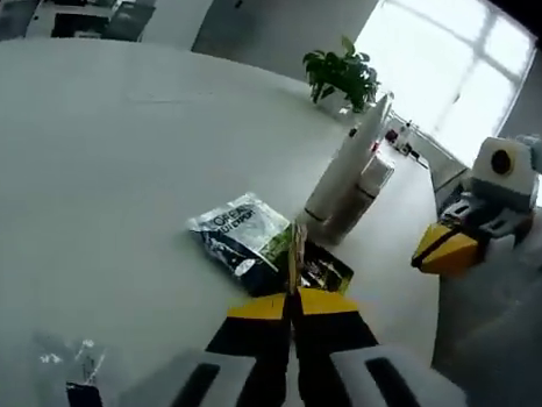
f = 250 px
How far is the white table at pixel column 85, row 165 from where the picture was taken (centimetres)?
about 20.6 cm
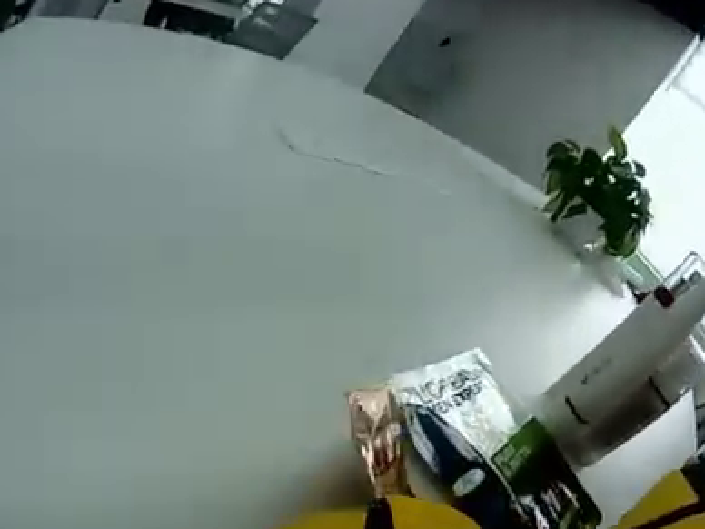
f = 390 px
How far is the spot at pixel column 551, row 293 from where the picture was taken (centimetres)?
about 48.1 cm
